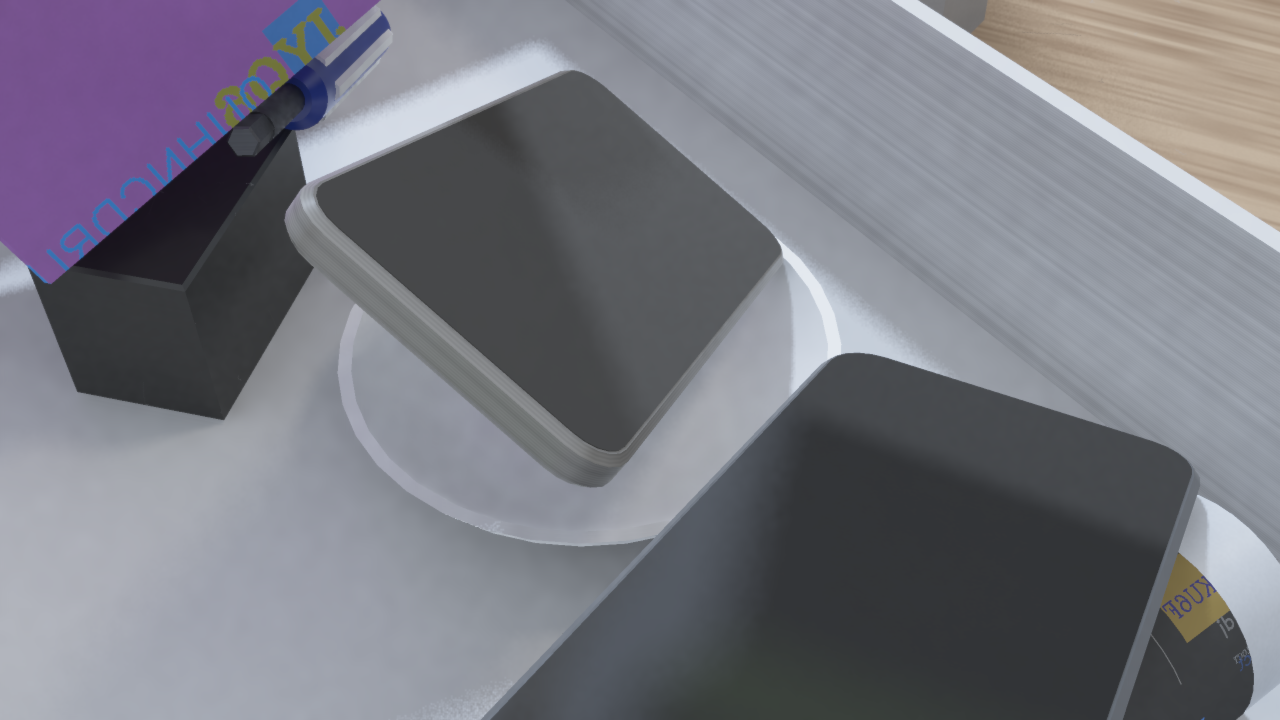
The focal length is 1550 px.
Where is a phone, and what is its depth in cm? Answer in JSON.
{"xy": [544, 265], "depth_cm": 28.2}
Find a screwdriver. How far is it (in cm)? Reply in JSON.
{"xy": [316, 85], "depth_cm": 36.6}
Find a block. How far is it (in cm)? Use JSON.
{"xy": [186, 285], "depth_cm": 33.7}
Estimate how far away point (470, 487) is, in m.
0.342
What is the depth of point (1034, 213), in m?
0.352
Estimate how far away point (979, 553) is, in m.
0.254
